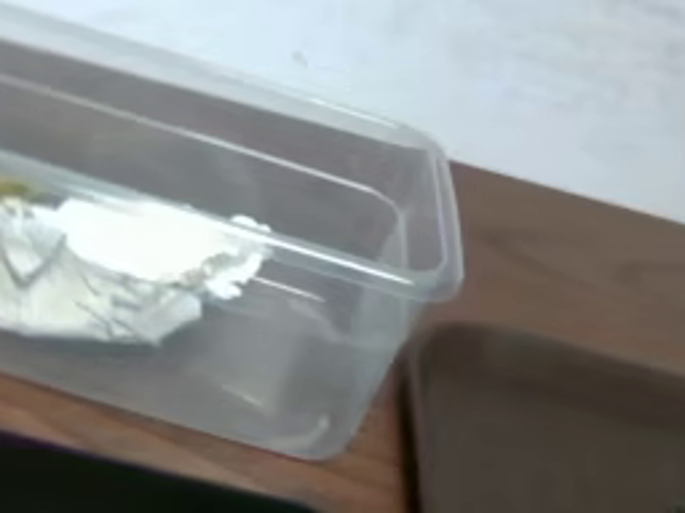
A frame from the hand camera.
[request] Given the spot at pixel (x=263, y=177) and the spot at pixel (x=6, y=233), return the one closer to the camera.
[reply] spot at pixel (x=6, y=233)
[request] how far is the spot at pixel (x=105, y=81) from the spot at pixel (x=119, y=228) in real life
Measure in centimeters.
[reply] 12.9
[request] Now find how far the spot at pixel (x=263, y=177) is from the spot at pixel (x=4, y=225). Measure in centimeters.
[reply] 14.4
